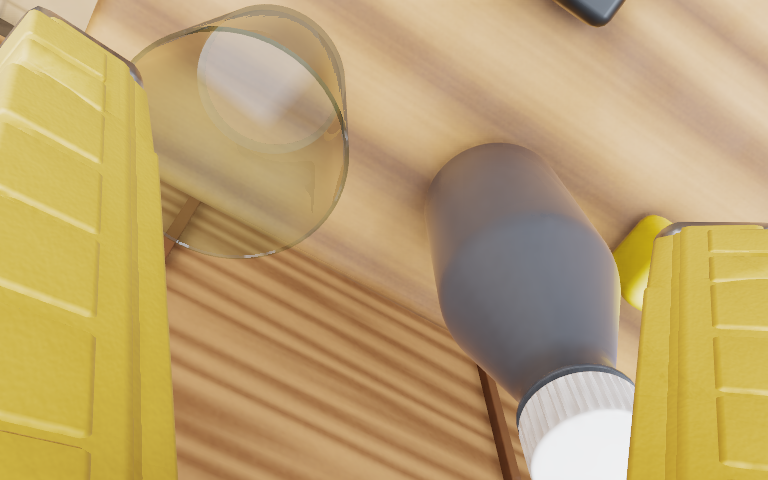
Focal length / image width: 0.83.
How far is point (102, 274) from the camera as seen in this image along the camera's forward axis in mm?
69

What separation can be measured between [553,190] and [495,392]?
706 millimetres

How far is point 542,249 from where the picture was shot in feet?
0.704

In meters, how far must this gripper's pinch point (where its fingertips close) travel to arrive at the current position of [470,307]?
0.092

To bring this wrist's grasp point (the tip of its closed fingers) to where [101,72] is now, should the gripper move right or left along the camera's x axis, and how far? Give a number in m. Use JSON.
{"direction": "left", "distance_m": 0.038}

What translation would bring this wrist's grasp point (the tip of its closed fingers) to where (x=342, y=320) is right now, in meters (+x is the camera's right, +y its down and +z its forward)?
(-0.052, 0.094, 0.732)

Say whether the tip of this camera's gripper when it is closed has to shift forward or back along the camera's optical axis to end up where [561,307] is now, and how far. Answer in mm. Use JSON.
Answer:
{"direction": "forward", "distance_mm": 63}

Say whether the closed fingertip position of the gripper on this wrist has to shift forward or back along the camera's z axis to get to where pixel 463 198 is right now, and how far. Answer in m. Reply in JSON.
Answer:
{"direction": "forward", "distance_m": 0.125}

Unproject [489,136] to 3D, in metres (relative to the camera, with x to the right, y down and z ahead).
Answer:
(0.050, -0.049, 0.303)

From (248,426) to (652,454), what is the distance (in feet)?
1.912

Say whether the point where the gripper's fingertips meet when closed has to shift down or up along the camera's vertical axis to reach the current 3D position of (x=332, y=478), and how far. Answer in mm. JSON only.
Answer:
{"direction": "down", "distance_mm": 217}

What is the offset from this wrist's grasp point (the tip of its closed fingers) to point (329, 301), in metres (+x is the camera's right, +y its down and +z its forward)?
(-0.071, 0.070, 0.753)

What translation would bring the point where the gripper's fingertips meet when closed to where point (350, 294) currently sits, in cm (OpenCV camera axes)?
(-4.5, 6.5, 80.2)

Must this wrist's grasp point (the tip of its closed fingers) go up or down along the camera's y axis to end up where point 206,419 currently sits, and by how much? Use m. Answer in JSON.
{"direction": "down", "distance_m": 0.152}

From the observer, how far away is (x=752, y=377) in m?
0.083

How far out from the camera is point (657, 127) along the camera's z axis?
30.3cm

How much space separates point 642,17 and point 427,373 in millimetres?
664

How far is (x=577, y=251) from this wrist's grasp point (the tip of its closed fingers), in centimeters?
10.8

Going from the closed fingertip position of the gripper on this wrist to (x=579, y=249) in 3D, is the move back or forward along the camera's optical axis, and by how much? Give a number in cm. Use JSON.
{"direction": "forward", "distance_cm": 8.3}

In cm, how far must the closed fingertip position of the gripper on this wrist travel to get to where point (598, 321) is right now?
9.6
